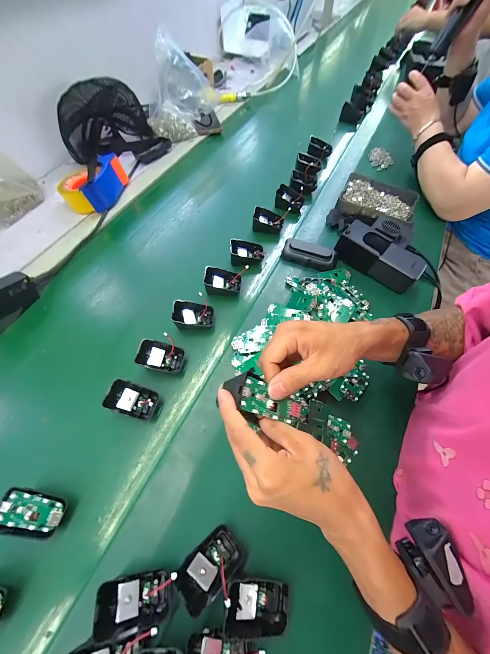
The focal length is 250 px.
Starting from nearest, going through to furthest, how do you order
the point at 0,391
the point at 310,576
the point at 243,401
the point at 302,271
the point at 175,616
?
the point at 243,401, the point at 175,616, the point at 310,576, the point at 302,271, the point at 0,391

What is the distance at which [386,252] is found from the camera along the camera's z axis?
0.466 m

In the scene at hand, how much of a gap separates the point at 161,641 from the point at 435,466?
0.317 metres

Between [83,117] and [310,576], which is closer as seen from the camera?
[310,576]

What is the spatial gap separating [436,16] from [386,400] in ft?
6.018

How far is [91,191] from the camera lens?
1.797ft

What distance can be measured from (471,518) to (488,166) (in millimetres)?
642

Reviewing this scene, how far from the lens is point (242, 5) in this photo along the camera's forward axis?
1.011 meters

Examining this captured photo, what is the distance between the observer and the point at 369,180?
584 millimetres

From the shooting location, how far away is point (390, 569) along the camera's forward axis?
7.45 inches

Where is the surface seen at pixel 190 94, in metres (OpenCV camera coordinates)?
(-0.149, -0.631, 0.681)

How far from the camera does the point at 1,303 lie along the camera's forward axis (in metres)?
0.422

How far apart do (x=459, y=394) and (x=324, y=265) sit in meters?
0.307

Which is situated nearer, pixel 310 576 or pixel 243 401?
pixel 243 401

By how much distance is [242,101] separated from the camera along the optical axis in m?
0.894

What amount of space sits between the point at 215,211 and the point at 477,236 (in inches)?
33.86

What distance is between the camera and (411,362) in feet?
0.909

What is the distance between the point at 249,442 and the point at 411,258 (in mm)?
458

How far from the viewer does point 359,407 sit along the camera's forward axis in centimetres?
37.6

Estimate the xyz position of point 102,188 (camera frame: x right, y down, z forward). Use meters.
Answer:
(-0.322, -0.312, 0.565)

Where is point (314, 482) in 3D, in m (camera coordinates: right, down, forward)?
(0.055, 0.124, 0.200)

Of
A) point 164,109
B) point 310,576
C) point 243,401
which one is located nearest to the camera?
point 243,401

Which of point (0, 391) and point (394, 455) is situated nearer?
point (394, 455)
